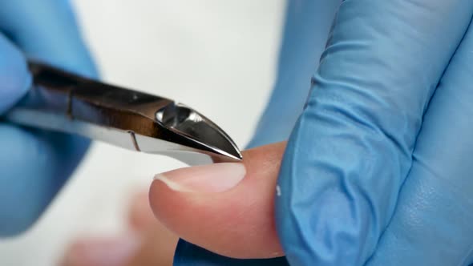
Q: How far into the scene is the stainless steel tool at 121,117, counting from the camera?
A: 0.09 m
